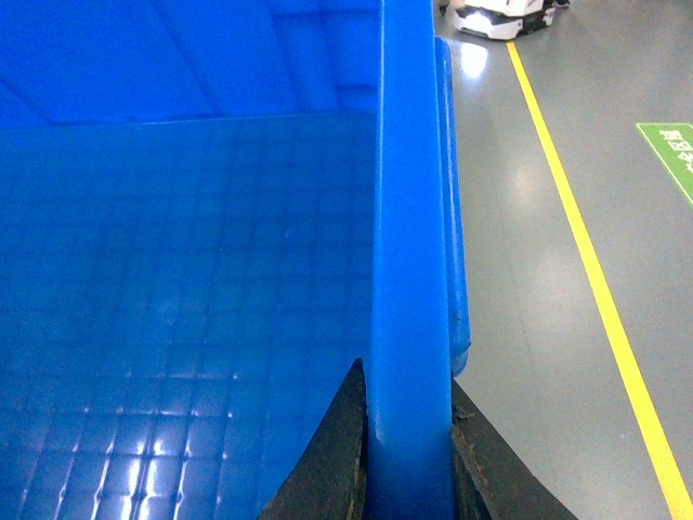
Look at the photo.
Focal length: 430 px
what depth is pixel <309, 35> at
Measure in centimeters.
24.8
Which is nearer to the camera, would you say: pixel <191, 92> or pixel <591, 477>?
pixel <191, 92>
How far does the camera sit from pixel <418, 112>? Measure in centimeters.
10.8
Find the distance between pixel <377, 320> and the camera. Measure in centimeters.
8.6
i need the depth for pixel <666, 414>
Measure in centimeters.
119.6
